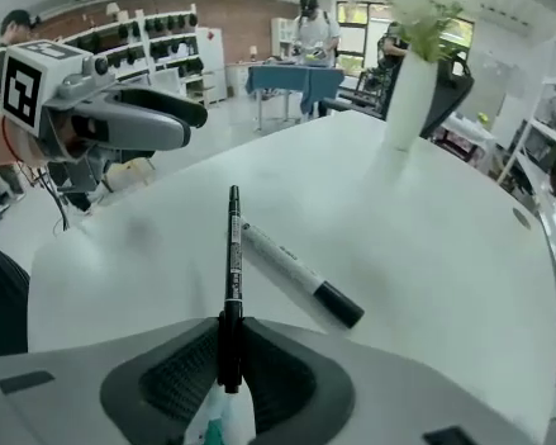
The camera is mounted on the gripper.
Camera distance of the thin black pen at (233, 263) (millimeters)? around 116 millimeters
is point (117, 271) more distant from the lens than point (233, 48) no
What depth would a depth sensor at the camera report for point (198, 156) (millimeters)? around 1922 millimeters
